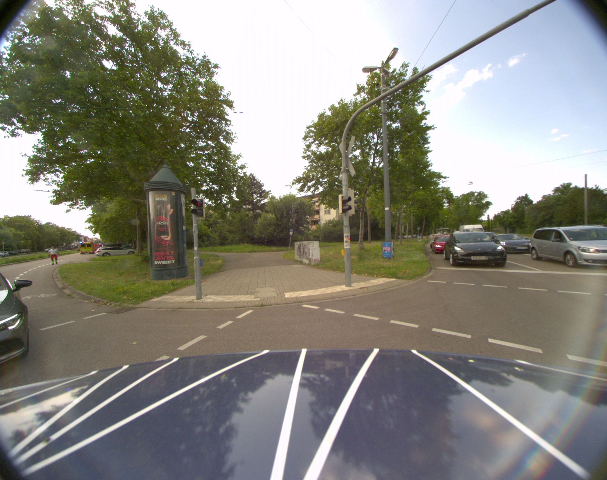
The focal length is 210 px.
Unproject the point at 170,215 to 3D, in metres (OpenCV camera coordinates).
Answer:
(-6.02, -1.18, 9.58)

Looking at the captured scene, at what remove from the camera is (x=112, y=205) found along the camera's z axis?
2923cm

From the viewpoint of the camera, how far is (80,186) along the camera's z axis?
563 inches

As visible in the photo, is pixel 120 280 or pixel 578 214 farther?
pixel 578 214

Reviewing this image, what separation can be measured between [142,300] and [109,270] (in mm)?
9892

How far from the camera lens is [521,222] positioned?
67.7m

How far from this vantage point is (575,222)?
1652 inches

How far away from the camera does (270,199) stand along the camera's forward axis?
30536 millimetres

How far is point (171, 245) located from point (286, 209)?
24.2 m

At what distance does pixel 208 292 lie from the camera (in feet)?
25.1

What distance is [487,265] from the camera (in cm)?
898

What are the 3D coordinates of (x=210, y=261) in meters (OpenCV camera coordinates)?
(-7.88, 1.60, 17.76)

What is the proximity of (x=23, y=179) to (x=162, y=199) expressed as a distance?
11028 millimetres

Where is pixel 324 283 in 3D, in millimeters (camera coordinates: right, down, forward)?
(778, 1588, 8226)

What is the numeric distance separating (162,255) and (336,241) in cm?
3782

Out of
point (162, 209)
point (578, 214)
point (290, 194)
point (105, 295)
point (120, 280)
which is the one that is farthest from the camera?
point (578, 214)

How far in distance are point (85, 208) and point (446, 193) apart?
154 ft

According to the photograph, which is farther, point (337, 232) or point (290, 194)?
point (337, 232)

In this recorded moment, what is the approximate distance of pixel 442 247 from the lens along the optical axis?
54.4ft

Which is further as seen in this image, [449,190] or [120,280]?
[449,190]

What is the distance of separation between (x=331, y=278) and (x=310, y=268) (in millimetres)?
3250

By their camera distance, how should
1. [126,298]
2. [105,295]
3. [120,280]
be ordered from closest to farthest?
[126,298] → [105,295] → [120,280]

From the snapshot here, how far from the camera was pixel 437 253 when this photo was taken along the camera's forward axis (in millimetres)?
16786
